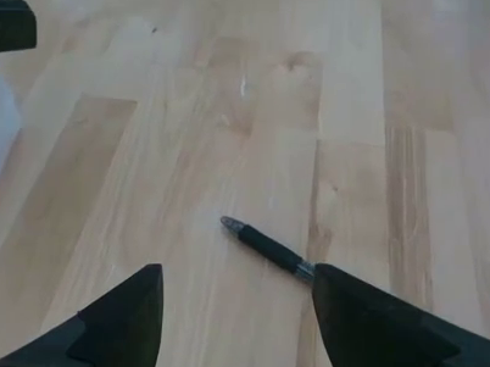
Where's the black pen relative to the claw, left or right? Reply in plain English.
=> Pretty sure it's right.
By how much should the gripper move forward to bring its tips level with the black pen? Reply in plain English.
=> I'd say 107 mm.
